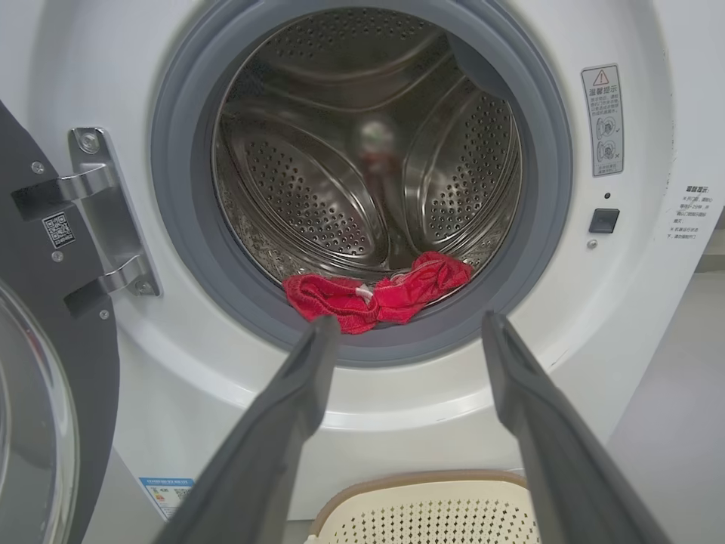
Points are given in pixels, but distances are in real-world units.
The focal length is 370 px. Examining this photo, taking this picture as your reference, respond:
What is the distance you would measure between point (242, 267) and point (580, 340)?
0.333 metres

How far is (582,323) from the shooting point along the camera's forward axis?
332 millimetres

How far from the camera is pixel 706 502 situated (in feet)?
1.590

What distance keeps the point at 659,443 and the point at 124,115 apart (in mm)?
853

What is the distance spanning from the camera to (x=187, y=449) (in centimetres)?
41.8

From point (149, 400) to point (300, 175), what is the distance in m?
0.406

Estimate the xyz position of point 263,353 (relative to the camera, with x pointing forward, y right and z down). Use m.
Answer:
(0.370, -0.094, 0.080)

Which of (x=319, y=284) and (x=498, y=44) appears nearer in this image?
(x=498, y=44)

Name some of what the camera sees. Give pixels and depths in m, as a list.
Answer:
- clothes [375, 292]: 0.401 m

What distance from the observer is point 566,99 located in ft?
0.797

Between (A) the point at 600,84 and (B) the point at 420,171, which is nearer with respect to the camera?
(A) the point at 600,84

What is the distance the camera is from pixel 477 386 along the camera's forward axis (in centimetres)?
38.5

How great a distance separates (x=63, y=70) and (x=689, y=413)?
0.985 metres

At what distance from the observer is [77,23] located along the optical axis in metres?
0.230

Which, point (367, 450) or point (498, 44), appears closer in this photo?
point (498, 44)

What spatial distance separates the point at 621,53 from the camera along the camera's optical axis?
223 mm

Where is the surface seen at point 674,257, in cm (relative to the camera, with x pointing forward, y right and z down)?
(28.2, 26.8, -1.2)

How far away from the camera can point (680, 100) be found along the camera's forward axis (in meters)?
0.221
